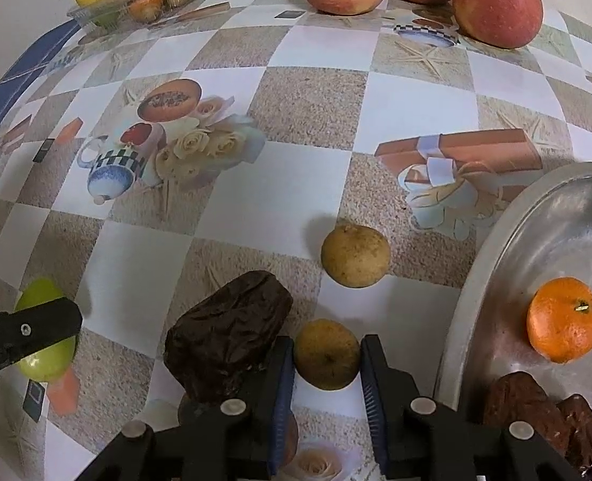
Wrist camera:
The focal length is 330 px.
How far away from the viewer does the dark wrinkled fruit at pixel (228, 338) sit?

About 11.3 cm from the camera.

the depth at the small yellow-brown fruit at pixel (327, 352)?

Roughly 10.6 cm from the viewpoint.

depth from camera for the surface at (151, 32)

I'd say 26.3 cm.

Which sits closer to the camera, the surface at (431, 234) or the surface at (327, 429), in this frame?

It looks like the surface at (327, 429) is nearer.

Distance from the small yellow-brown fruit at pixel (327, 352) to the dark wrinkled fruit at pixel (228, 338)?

Roughly 3.6 cm.

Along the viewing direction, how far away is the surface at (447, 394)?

Its depth is about 8.3 cm.

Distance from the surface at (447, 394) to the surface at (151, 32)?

roughly 37.3 cm

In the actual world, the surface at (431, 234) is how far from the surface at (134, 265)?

Best guess: 14.6 cm.

